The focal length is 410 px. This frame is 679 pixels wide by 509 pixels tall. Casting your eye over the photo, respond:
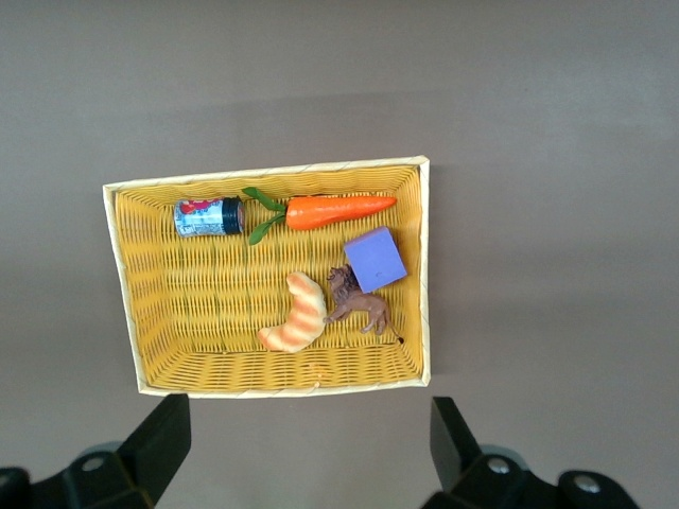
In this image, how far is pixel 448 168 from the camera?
1.768 feet

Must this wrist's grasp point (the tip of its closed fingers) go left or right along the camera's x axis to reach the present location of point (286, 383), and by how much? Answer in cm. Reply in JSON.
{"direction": "left", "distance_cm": 6.2}

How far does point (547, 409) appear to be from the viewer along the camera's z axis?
0.592m

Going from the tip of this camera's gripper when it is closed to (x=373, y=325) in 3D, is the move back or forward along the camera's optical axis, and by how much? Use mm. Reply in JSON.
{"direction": "forward", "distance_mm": 386}

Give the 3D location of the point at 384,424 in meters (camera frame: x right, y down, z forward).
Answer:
(0.062, 0.248, 0.602)

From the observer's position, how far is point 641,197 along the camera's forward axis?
21.22 inches

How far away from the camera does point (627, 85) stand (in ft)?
1.693

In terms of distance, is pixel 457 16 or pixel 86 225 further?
pixel 86 225

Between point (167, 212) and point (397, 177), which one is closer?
point (397, 177)

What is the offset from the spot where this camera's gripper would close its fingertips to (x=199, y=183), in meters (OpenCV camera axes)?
(-0.159, -0.146, 0.325)

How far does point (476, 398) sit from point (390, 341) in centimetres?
15.4

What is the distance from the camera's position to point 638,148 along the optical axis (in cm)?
52.9

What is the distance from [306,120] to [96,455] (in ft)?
1.586

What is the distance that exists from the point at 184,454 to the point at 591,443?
654 mm

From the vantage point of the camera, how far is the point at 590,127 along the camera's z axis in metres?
0.526

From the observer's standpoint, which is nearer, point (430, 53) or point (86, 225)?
point (430, 53)

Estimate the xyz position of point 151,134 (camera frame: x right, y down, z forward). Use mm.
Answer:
(-253, -162, 541)

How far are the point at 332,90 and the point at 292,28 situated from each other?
3.59 inches

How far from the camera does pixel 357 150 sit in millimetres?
538

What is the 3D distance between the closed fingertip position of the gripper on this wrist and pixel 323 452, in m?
0.505

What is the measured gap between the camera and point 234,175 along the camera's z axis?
478mm

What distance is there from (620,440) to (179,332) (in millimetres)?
661

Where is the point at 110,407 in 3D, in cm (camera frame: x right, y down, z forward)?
(-34.7, 22.8, 61.1)

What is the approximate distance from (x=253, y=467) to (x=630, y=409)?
56.2 cm

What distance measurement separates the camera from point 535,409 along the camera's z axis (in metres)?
0.592
